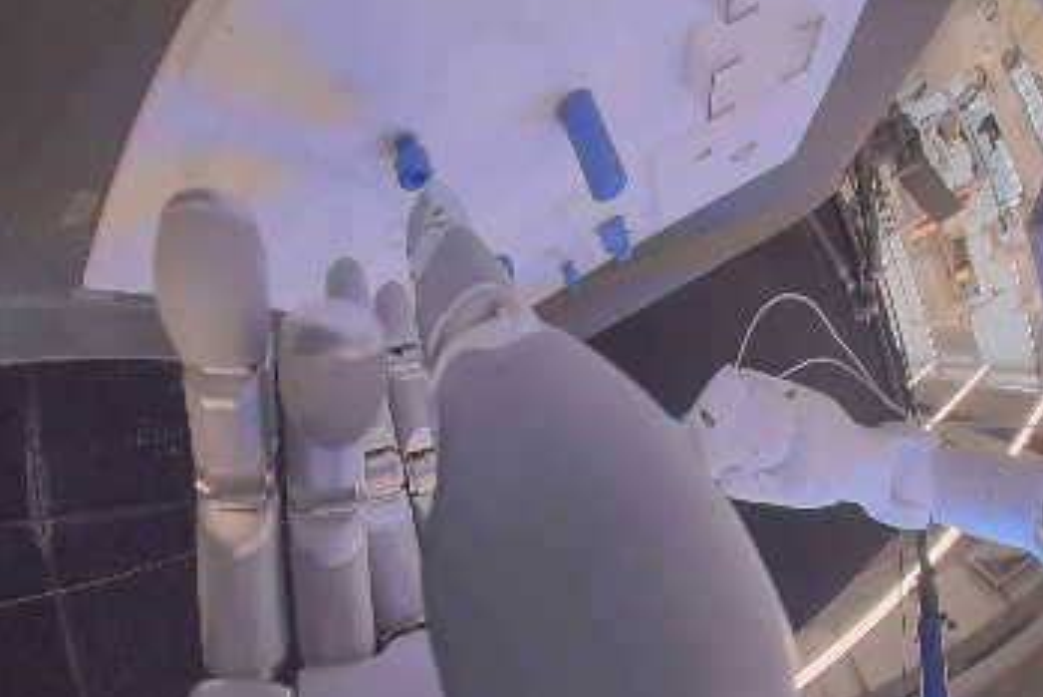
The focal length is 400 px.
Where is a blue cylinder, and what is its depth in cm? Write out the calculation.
Position in the image: (587, 133)
Opposite edges: (572, 93), (614, 199)
Span in the image = sqrt((614 - 572)^2 + (199 - 93)^2) = 114 px
True span: about 4.3 cm
Depth = focal length * true span / span in the image = 400 * 4.3 / 114 = 15.1 cm
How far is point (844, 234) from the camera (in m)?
0.652
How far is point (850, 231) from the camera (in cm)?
63.7
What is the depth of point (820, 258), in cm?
65.8
